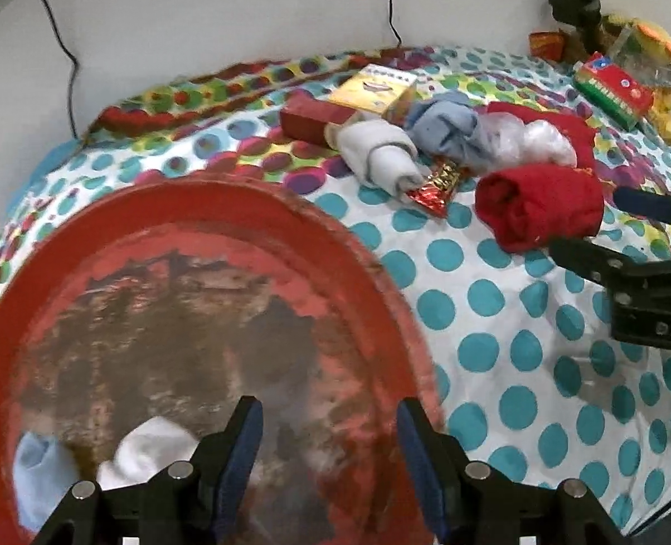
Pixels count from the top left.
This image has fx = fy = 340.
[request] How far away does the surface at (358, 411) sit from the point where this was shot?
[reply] 0.161 m
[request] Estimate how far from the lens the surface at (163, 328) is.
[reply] 0.191 m
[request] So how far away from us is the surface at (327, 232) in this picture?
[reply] 0.179 m
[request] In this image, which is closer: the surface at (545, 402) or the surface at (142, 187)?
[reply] The surface at (545, 402)
